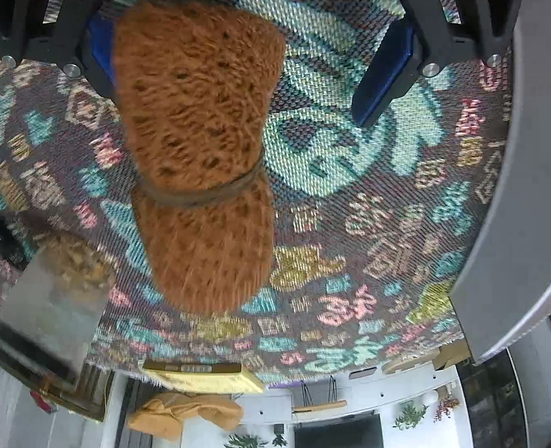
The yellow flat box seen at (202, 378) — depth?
It's about 0.356 m away.
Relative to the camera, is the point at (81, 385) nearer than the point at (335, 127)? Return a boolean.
false
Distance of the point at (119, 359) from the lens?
The point at (119, 359) sits about 0.385 m away.
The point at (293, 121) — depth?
Maybe 0.129 m.
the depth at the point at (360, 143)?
About 0.139 m from the camera.
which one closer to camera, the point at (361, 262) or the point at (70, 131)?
Going with the point at (70, 131).
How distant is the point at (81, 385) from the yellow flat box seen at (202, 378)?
~2.078 m
